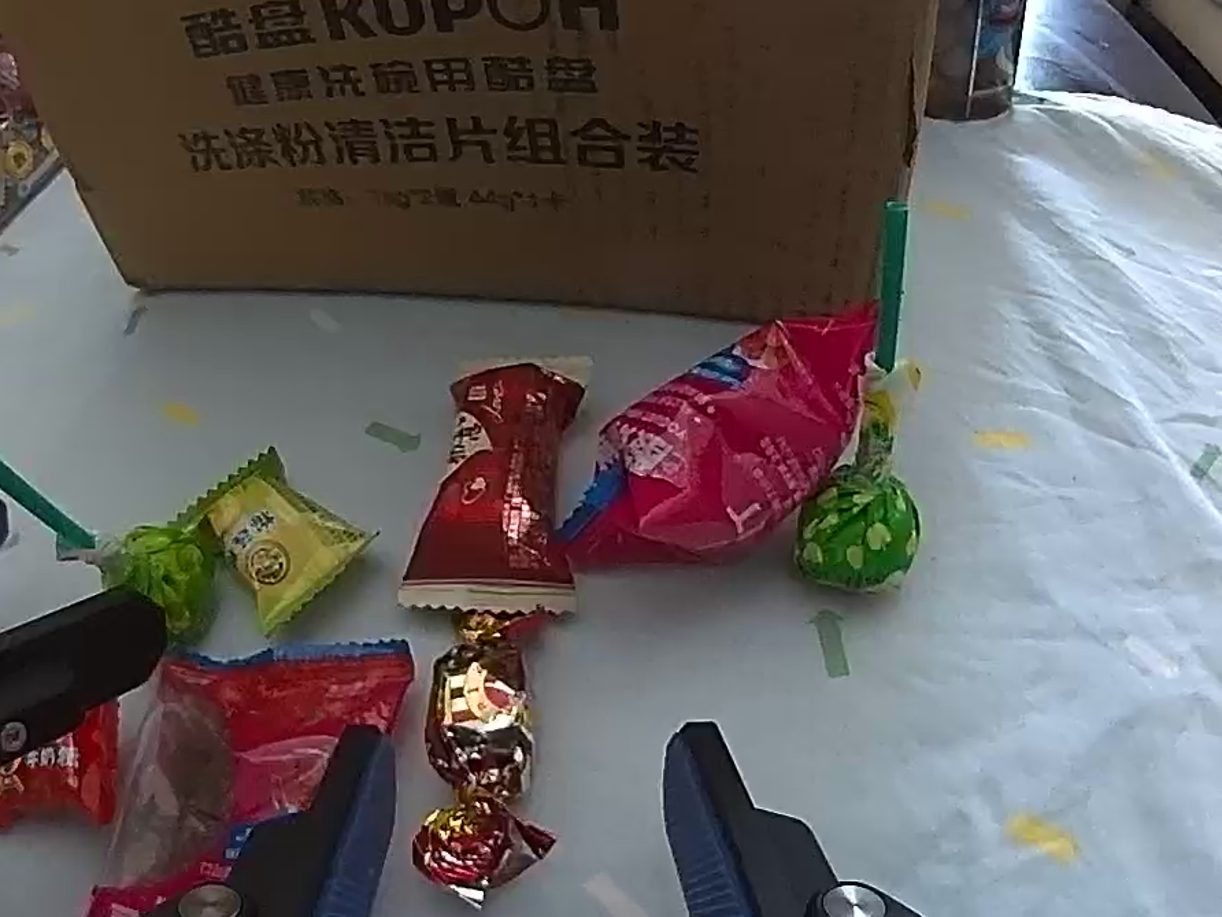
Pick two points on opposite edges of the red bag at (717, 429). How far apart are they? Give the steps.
True size ≈ 3.1 cm
Edges: (684, 373), (775, 525)
Size in the image = √((775 − 684)² + (525 − 373)²) = 177 px
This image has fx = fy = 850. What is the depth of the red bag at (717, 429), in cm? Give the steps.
Distance from the camera = focal length × true size / size in the image = 850 × 3.1 / 177 = 14.9 cm
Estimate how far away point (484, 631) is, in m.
0.154
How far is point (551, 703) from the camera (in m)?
0.153
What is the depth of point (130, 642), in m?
0.133
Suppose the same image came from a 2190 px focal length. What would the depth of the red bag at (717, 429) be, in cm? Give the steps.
Distance from the camera = focal length × true size / size in the image = 2190 × 3.1 / 177 = 38.4 cm
